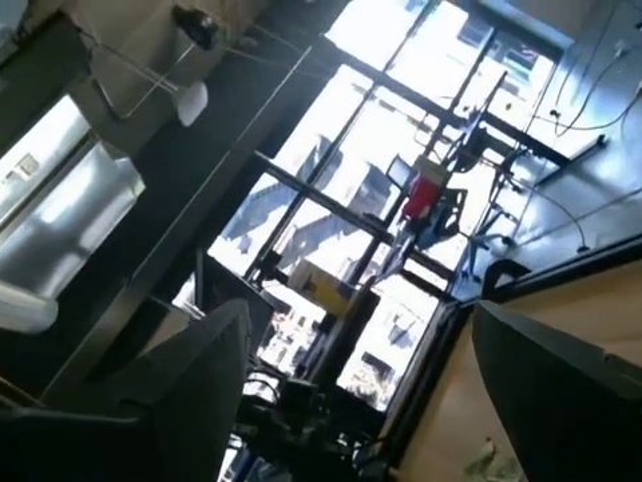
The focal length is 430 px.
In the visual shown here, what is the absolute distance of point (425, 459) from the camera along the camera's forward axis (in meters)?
0.636

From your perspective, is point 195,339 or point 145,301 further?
point 145,301

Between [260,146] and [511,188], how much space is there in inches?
70.85

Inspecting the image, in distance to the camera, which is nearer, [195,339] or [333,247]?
[195,339]

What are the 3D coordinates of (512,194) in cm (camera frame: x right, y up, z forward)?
(131.5, 31.6, 296.0)

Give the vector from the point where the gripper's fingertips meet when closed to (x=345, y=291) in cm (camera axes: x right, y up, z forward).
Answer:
(6.5, -13.6, 123.8)

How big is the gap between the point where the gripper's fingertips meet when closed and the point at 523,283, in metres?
0.603

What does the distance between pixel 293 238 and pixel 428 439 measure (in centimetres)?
257.7

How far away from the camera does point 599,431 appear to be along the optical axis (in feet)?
0.209

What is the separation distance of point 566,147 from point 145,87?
2.635 meters

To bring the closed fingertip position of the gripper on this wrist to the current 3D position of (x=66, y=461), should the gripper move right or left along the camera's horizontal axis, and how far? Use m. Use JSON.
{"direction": "left", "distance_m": 0.037}

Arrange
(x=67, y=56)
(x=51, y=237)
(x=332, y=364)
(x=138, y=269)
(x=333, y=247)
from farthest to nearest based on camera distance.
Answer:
(x=333, y=247) > (x=138, y=269) > (x=51, y=237) > (x=67, y=56) > (x=332, y=364)

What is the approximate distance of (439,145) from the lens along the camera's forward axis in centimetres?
322.6

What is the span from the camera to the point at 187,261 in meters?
3.029

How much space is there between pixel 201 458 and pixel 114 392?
23 mm

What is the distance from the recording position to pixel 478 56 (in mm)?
3468

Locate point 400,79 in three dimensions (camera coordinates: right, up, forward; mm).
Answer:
(637, 1292, 3475)

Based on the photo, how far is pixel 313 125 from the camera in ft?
11.024

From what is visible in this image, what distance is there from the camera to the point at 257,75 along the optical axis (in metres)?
3.297

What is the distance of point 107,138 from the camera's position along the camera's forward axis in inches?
107.87

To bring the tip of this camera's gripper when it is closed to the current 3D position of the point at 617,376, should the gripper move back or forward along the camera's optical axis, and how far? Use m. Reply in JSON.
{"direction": "back", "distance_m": 0.043}

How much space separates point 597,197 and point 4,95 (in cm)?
282.7

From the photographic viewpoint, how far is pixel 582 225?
194.9cm

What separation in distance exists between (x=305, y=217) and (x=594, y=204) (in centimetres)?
187.3

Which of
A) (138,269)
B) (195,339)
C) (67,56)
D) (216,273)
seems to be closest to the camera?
(195,339)

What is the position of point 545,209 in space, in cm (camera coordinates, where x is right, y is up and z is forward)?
(126.3, 17.7, 243.0)
